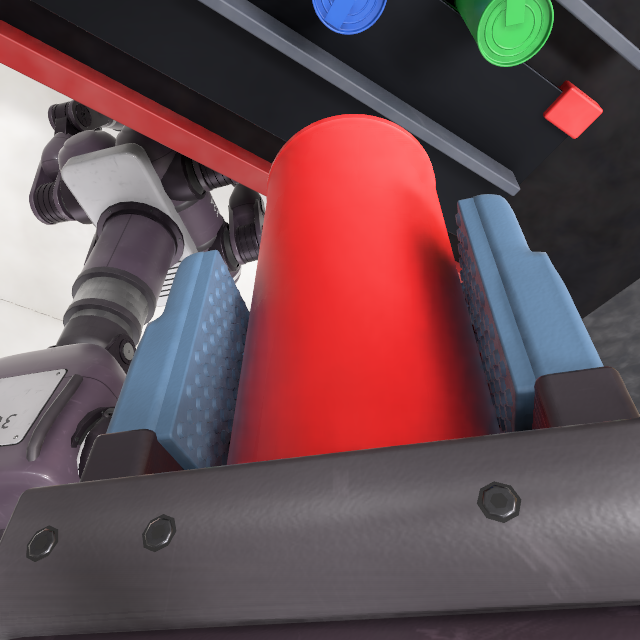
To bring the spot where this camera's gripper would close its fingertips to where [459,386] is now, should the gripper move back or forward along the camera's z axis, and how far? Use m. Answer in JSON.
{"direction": "back", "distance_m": 0.039}

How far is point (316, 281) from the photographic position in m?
0.107

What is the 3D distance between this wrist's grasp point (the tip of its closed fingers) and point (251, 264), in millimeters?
1918

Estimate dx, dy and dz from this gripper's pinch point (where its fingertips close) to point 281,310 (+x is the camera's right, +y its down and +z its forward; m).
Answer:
(-0.015, 0.007, -0.024)

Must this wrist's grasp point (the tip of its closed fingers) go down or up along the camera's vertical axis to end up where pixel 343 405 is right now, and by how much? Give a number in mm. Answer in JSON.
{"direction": "down", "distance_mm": 23}

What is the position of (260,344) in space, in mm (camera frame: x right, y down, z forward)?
(-12, 5, 106)

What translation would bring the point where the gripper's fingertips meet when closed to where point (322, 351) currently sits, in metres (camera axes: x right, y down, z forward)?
(-0.007, 0.015, -0.038)

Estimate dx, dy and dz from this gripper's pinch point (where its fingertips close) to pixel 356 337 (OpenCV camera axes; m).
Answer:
(-0.001, 0.013, -0.038)

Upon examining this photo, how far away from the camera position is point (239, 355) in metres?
0.125

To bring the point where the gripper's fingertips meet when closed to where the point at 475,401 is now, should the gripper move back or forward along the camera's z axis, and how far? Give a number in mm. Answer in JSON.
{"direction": "back", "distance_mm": 39}

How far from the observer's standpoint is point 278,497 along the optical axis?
0.218 ft

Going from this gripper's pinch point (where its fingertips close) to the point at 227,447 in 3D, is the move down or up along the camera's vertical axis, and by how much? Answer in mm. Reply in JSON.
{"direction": "down", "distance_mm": 37}

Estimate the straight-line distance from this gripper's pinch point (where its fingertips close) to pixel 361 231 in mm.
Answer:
19

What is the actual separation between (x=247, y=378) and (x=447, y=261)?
5.6 cm

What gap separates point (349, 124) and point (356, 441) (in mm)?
107

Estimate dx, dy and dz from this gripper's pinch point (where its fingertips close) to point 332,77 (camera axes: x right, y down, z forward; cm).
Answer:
(0.5, -22.4, 36.0)

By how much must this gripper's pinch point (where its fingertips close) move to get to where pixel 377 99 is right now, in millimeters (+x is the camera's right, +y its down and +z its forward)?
(50, -209, 374)

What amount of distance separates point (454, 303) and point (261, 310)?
0.139 ft

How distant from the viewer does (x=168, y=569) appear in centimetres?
6.3

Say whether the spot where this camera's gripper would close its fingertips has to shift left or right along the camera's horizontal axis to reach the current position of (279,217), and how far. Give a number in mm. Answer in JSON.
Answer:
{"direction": "left", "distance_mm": 18}
